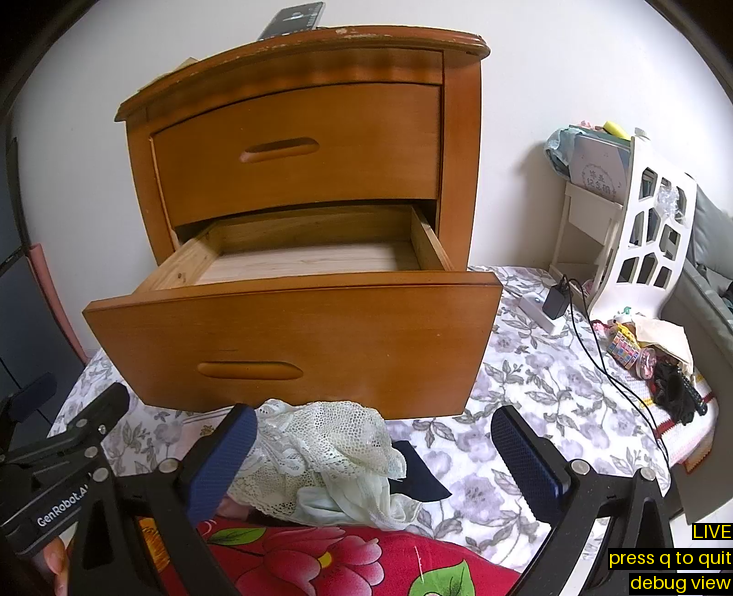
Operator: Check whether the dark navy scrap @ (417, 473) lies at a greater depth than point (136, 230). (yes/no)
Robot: No.
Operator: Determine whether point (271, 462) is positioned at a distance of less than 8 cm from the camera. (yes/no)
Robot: No.
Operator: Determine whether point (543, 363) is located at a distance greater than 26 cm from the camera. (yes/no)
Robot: Yes.
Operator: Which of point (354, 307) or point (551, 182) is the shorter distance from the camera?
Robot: Point (354, 307).
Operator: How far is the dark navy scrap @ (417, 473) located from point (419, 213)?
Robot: 36.1 cm.
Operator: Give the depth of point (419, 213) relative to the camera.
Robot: 40.7 cm.
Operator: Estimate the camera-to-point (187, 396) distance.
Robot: 24.1 cm.
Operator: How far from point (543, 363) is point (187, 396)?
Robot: 56.3 cm.
